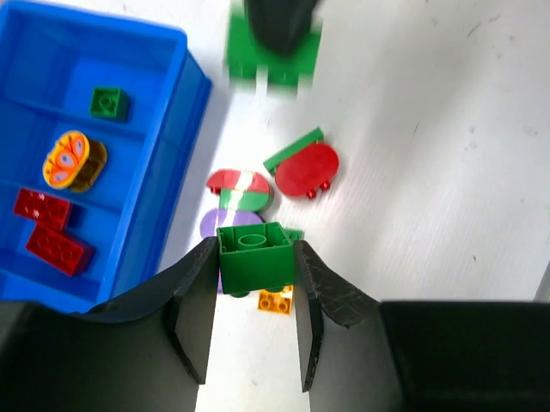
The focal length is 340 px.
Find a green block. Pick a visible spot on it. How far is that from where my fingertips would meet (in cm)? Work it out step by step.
Where the fingertips would meet: at (256, 247), depth ≈ 14.9 cm
Green block: at (109, 105), depth ≈ 36.1 cm
Forward = object depth − fingertip depth = 36.1 − 14.9 = 21.2 cm
Right of the fingertips ≈ -16.6 cm
Down from the fingertips ≈ -12.9 cm
Total distance = √(forward² + right² + down²) = √(21.2² + (-16.6)² + (-12.9)²) = 29.9 cm
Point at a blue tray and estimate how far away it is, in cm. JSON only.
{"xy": [60, 51], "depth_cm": 38.3}
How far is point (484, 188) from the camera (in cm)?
32.1
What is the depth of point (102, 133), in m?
0.382
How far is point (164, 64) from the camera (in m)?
0.352
